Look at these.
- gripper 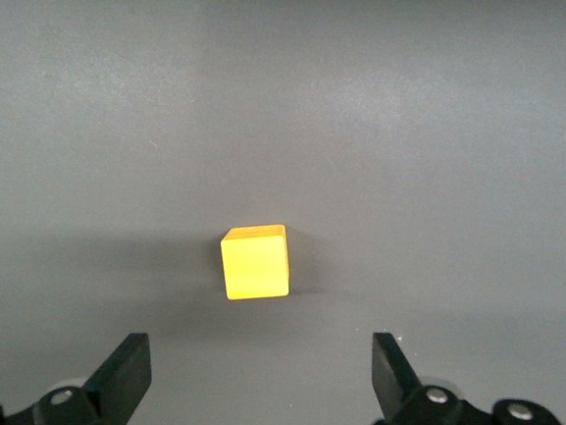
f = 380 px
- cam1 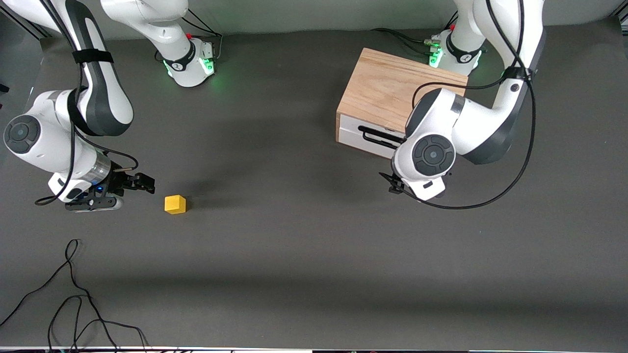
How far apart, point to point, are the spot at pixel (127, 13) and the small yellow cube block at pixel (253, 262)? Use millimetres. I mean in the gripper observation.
238 millimeters
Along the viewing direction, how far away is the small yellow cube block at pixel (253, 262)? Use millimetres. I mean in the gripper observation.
299 millimeters
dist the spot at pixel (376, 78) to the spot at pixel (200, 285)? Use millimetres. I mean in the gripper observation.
244 millimeters
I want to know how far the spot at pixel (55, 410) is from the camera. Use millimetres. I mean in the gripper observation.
100 millimeters
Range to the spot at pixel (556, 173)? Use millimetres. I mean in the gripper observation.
339 millimeters
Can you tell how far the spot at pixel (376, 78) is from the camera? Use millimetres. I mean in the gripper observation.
328 millimeters
